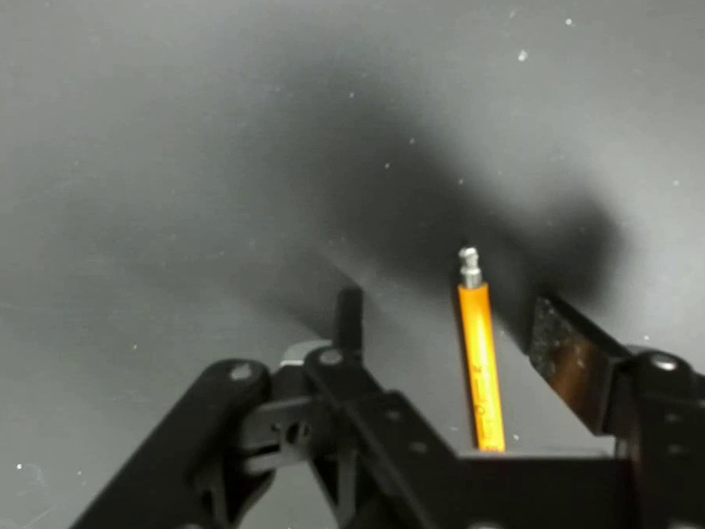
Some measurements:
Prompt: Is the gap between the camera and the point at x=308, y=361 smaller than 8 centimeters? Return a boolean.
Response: False

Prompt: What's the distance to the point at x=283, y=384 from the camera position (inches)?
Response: 4.9 inches

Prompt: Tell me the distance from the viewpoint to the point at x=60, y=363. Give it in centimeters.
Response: 17.7 centimeters

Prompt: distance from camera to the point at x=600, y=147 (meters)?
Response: 0.147 meters

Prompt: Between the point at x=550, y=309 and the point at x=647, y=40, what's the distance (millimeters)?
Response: 72 millimeters

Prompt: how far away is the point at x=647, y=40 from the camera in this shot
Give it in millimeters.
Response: 137 millimeters

